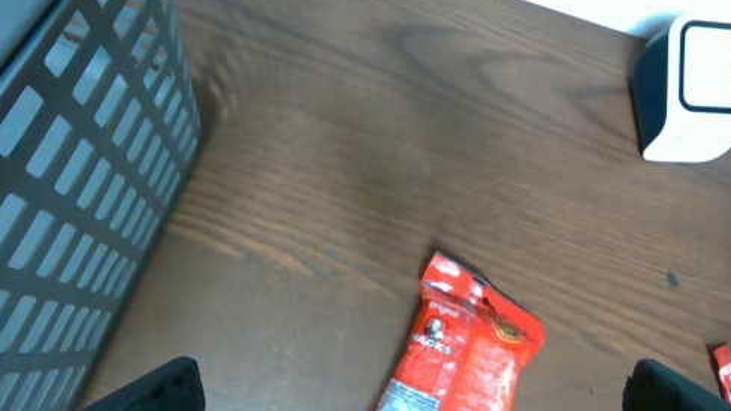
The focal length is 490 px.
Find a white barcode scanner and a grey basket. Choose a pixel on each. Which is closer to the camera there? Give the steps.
White barcode scanner: at (691, 73), depth: about 44.5 cm
Grey basket: at (66, 124), depth: about 20.8 cm
Depths: 20.8 < 44.5
Closer to the camera: grey basket
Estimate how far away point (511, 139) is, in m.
0.482
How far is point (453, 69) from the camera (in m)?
0.496
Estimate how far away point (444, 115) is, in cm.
47.8
